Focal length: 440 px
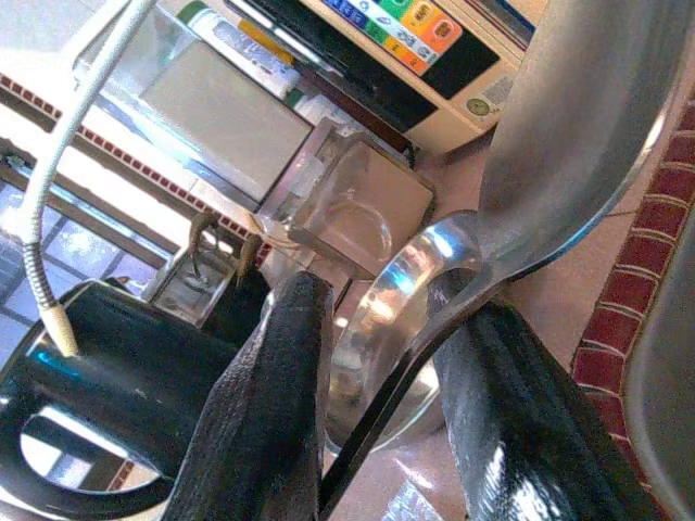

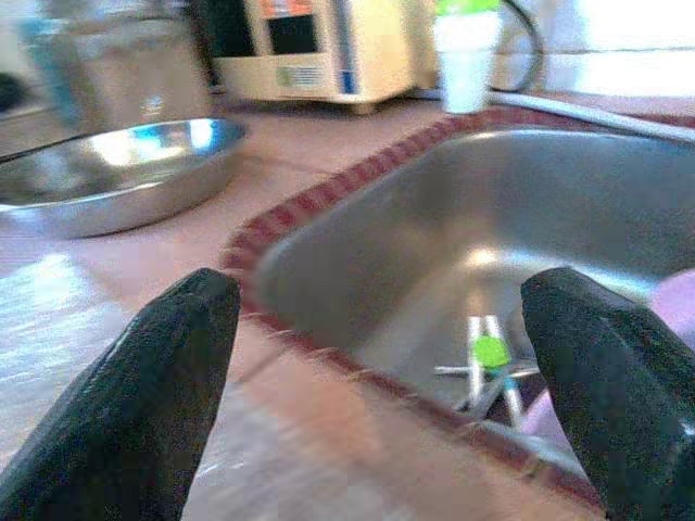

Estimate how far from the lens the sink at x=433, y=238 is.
I'd estimate 0.396 m.

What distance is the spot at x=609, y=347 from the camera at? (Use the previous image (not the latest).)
Around 0.186 m.

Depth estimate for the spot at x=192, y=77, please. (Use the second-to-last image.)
I'd say 0.401 m.

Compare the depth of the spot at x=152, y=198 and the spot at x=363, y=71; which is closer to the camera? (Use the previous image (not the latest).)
The spot at x=363, y=71, by the look of it.

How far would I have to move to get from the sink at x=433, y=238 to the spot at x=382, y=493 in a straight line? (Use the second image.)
It comes to 0.304 m.

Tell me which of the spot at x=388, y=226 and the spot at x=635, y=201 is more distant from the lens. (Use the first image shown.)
The spot at x=388, y=226 lies farther out.

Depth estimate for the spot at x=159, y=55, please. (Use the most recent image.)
It's 0.418 m away.

